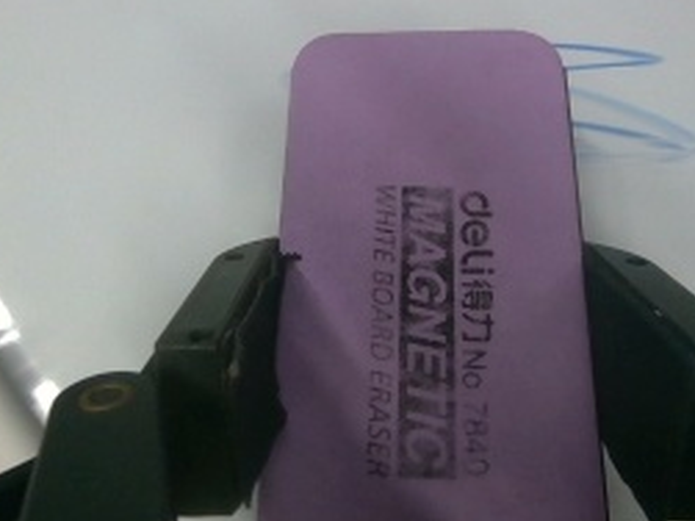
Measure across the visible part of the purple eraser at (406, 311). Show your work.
Actual size ≈ 4.2 cm
Endpoints: (283, 311), (582, 311)
Apparent size = 582 − 283 = 299 px
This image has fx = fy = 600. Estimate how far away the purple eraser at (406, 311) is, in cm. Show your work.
Distance = focal length × actual size ÷ apparent size = 600 × 4.2 ÷ 299 = 8.4 cm
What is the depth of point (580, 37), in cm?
14.5
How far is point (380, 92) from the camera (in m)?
0.10
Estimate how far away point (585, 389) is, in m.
0.08
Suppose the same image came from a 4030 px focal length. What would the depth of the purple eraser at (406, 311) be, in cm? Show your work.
Distance = focal length × actual size ÷ apparent size = 4030 × 4.2 ÷ 299 = 56.6 cm
